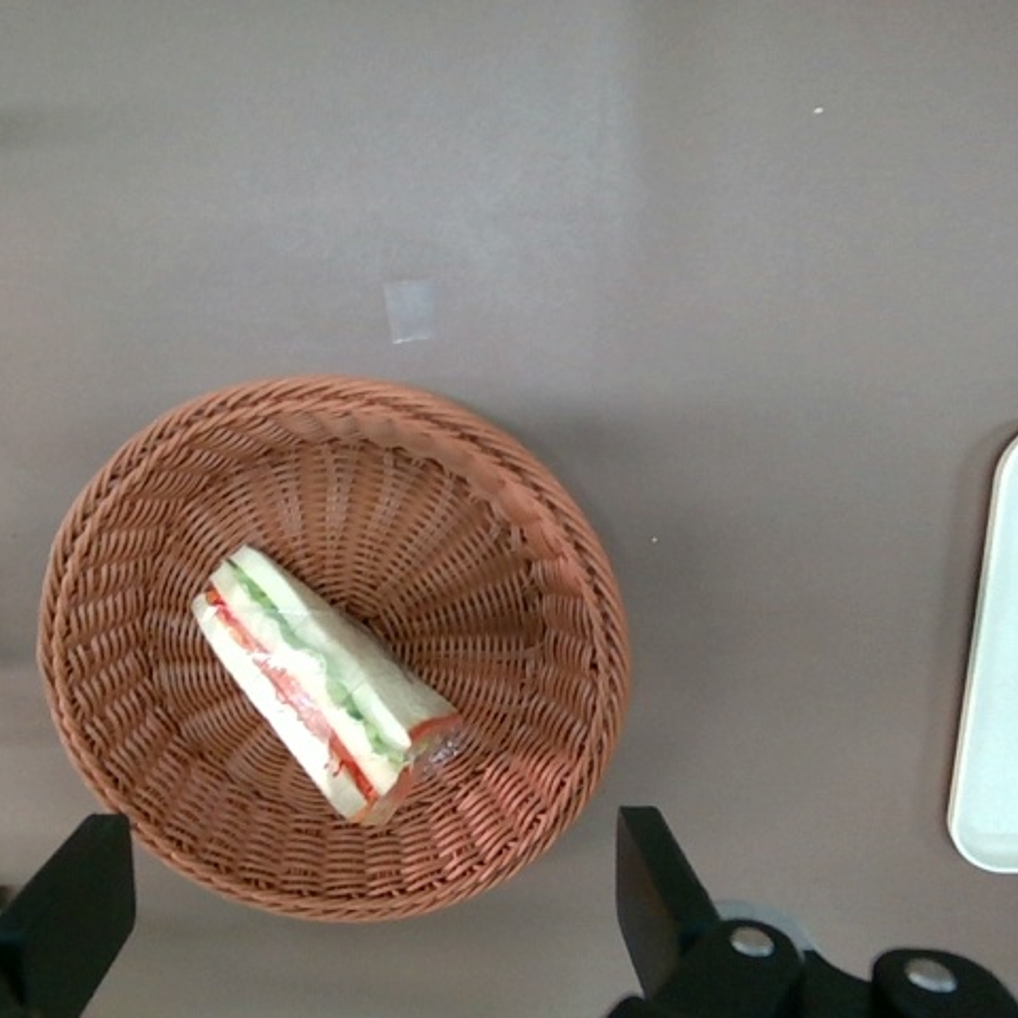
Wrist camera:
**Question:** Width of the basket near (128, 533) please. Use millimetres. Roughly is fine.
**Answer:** 292 mm.

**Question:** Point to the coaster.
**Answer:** I can't spot any coaster.

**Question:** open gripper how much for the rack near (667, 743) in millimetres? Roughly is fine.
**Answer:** I can't tell, because I don't see any rack.

